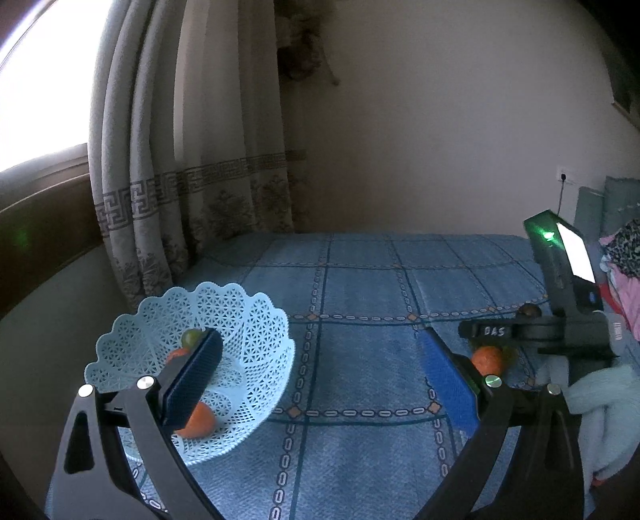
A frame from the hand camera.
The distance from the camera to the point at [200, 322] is 264 millimeters.
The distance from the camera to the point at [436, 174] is 1037 millimeters.
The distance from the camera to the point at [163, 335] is 241 millimeters.
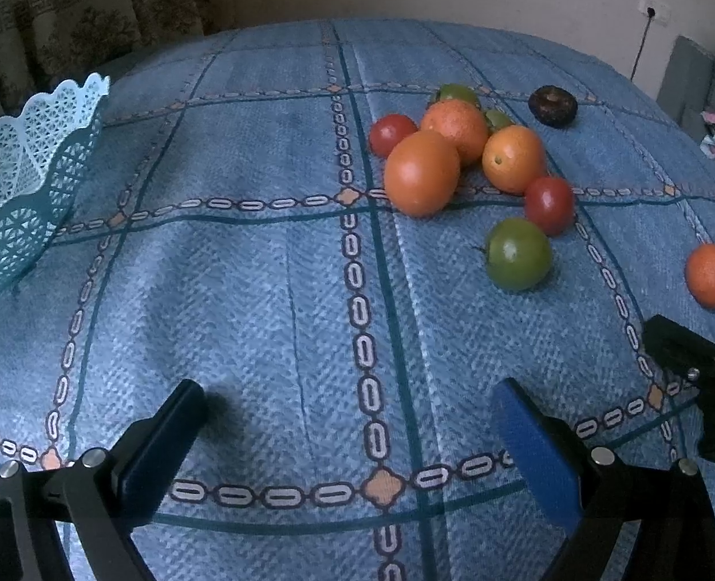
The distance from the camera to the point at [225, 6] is 764 millimeters.
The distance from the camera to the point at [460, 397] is 116 millimeters.
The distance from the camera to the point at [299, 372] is 119 millimeters.
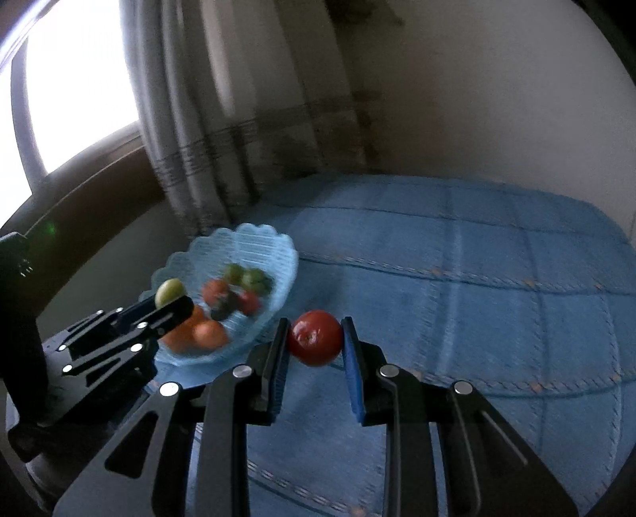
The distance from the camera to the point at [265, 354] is 93 millimeters.
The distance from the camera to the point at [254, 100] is 440 millimeters.
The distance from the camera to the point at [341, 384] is 197 millimeters.
